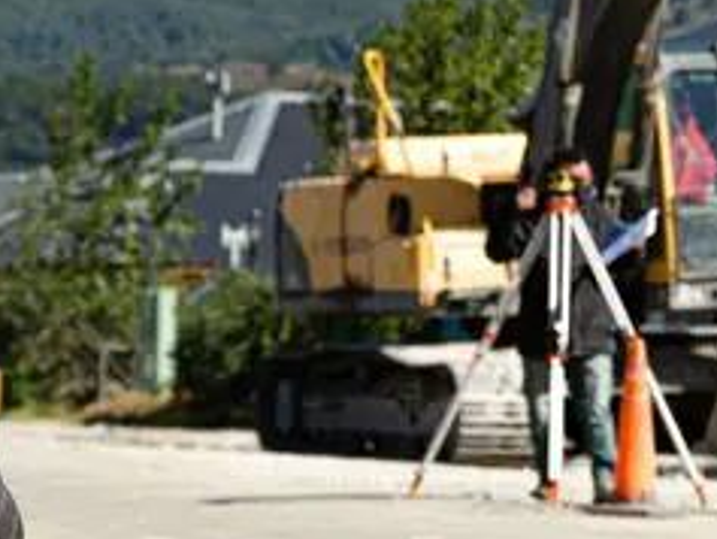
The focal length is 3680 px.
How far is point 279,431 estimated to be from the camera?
2975 centimetres

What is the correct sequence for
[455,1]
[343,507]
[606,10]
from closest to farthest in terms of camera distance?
1. [343,507]
2. [606,10]
3. [455,1]

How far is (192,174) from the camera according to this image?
42857 millimetres

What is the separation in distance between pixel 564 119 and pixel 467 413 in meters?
2.30

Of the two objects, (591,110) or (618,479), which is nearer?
(618,479)

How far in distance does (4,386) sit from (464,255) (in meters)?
14.9

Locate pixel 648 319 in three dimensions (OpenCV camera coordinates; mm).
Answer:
(2102, 361, 26642)

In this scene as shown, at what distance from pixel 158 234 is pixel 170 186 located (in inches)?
23.1

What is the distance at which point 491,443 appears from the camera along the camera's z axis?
2603cm

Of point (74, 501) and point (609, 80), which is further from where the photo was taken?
point (609, 80)

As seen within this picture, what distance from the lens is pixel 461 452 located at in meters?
26.0

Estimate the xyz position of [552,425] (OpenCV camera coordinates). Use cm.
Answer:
(93, 75, 1774)

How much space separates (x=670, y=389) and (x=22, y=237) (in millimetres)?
17970

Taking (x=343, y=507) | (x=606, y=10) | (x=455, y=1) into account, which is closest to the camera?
(x=343, y=507)

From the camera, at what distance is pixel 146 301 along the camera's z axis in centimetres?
4154

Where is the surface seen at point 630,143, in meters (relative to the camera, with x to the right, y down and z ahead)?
(2.00, -0.92, 27.05)

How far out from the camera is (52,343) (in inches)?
1662

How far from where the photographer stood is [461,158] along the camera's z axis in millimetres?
29265

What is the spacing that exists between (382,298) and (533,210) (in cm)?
998

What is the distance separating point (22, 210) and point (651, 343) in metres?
18.4

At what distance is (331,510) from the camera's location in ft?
55.7

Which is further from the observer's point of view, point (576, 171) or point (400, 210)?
point (400, 210)

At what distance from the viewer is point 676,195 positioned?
26.9m
